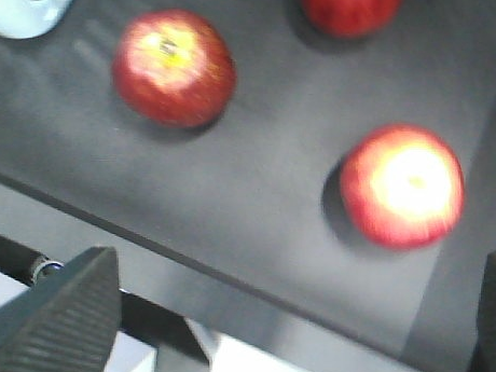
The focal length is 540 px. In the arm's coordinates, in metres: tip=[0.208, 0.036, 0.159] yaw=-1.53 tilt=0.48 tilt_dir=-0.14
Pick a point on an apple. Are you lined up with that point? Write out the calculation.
Apple: pixel (173, 66)
Spot straight below the gripper: (267, 236)
Offset right in the image ≈ -0.058 m
Offset up in the image ≈ 0.096 m
Image right, in the arm's axes = (cos(yaw), sin(yaw)) = (cos(-1.53), sin(-1.53)) = (0.041, -0.999)
Image up, in the arm's axes = (-sin(yaw), cos(yaw)) = (0.999, 0.041)
Move = offset right × image right + offset up × image up = -0.058 × (0.041, -0.999) + 0.096 × (0.999, 0.041) = (0.094, 0.062) m
Target = tip + move = (0.208, 0.036) + (0.094, 0.062) = (0.302, 0.098) m
Length of the move = √(0.094² + 0.062²) = 0.113 m
Lined up (within 0.02 m)? 0.113 ≥ 0.02, so no
